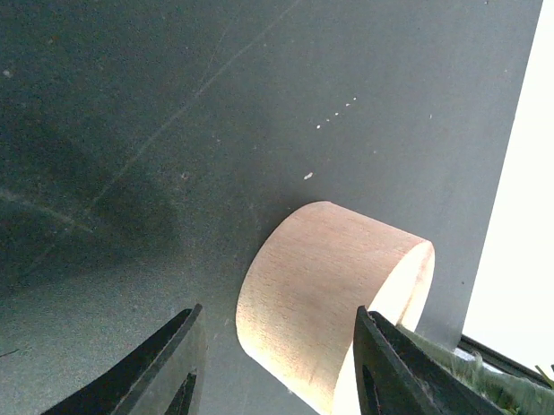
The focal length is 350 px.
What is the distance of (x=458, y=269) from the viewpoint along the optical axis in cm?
50.5

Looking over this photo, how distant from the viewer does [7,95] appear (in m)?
0.067

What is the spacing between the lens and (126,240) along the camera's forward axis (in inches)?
3.75

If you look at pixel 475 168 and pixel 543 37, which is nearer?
pixel 475 168

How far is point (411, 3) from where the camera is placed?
0.548 feet

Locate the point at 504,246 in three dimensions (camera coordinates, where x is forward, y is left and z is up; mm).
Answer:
(636, -417, -72)

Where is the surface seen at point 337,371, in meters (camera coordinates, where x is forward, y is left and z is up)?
(0.113, -0.020, -0.053)

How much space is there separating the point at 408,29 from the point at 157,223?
0.509 ft

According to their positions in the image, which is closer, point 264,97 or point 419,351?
point 419,351

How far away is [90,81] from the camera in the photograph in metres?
0.076

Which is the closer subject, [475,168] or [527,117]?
[475,168]

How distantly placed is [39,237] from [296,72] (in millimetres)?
93

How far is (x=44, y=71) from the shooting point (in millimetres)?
70

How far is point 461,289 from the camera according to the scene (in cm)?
58.9

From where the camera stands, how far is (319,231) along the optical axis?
0.137 m

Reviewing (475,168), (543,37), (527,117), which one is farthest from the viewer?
(527,117)

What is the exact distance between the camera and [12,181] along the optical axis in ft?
0.235

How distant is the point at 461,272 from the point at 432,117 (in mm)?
383

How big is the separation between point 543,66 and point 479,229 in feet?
0.764

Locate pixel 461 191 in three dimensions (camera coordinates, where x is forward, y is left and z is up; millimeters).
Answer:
(363, -192, 17)

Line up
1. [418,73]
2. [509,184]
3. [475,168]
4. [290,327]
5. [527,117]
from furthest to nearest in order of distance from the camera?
[509,184], [527,117], [475,168], [418,73], [290,327]

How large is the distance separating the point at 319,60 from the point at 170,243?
0.279 feet
